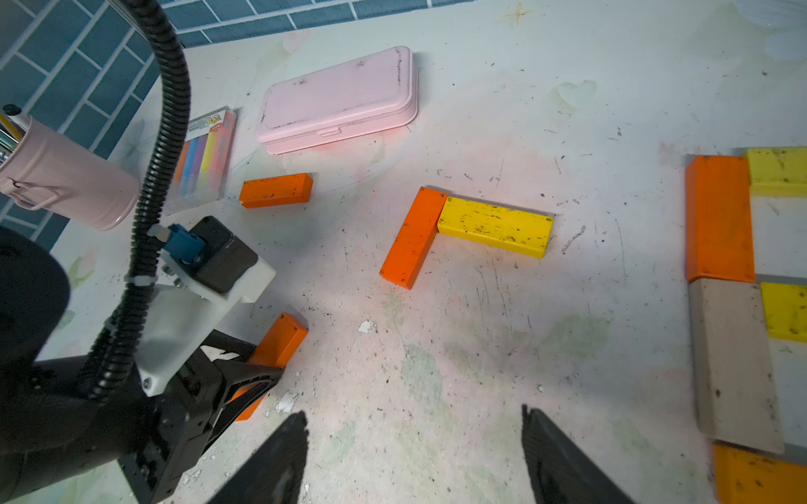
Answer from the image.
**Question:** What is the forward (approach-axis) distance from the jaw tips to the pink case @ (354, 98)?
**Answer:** 296 millimetres

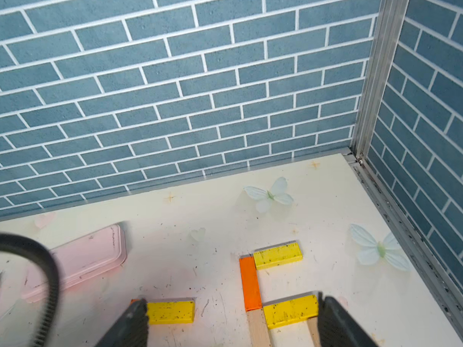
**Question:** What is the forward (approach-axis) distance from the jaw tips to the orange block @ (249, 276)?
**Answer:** 277 millimetres

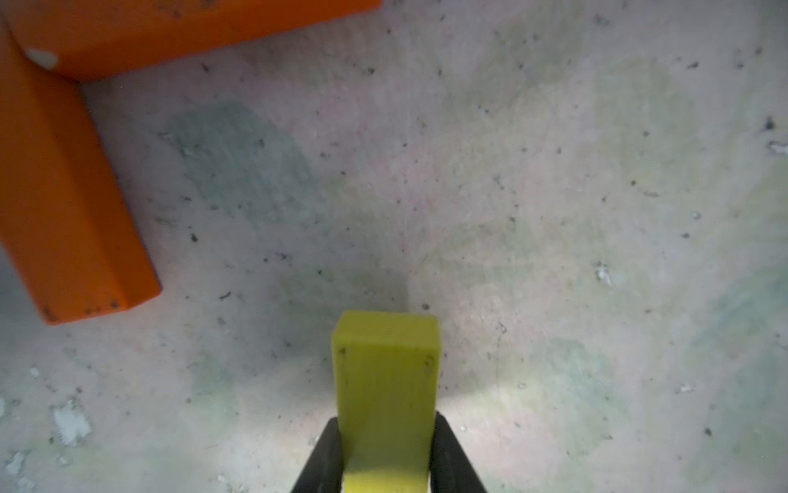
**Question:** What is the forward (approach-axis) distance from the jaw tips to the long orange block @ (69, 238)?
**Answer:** 9 millimetres

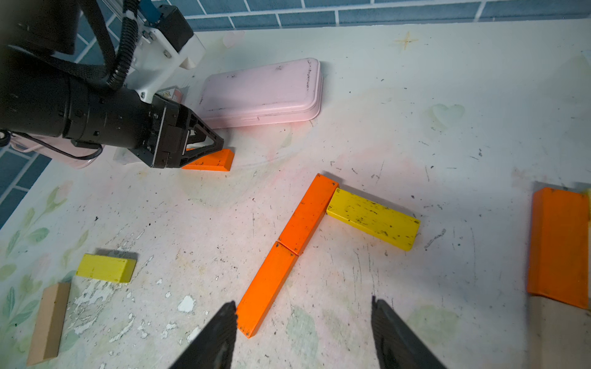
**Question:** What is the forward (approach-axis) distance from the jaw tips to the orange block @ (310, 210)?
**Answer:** 141 millimetres

